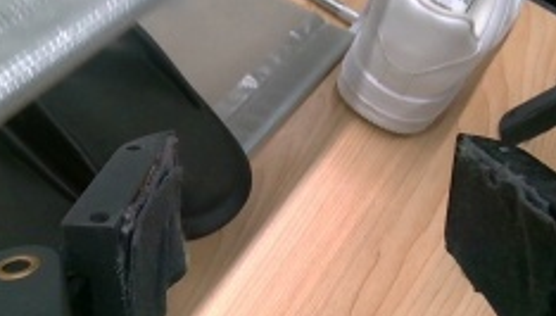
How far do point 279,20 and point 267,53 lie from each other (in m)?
0.04

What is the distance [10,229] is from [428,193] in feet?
0.87

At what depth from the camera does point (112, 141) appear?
298 millimetres

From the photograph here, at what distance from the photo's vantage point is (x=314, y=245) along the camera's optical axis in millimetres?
327

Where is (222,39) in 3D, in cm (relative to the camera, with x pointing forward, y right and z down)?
(40.2, -4.4, -9.2)

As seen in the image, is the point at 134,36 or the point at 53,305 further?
the point at 134,36

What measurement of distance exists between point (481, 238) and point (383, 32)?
9.99 inches

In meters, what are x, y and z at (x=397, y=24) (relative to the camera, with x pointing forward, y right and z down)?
(0.320, 0.073, -0.082)

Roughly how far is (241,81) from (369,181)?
0.12 meters

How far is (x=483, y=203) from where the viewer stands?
0.10 meters

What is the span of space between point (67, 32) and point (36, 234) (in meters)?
0.16

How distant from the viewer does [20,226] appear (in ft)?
0.85

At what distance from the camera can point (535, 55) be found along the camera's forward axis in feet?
1.54

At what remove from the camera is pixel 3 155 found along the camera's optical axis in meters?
0.28

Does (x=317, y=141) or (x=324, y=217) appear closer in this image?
(x=324, y=217)

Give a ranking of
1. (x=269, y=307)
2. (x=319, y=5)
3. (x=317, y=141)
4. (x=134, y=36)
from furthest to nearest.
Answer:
(x=319, y=5), (x=317, y=141), (x=134, y=36), (x=269, y=307)

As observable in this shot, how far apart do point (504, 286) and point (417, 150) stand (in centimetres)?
30.4

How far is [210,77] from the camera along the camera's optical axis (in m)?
0.38

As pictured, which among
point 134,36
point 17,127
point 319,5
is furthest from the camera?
point 319,5

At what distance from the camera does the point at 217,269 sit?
30.7 cm

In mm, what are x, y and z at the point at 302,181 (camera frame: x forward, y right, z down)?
(352, 17, 16)

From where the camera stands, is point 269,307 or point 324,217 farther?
point 324,217

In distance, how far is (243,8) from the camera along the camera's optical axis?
1.391ft
